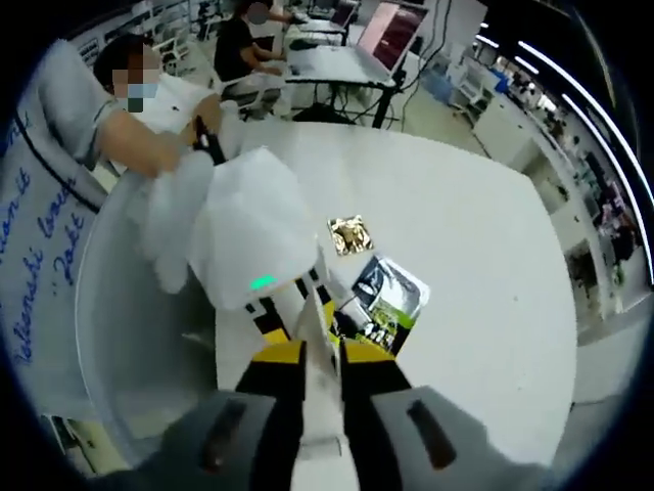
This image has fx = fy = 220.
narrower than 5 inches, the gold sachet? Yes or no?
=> Yes
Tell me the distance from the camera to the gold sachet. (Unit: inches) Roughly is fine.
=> ~14 inches
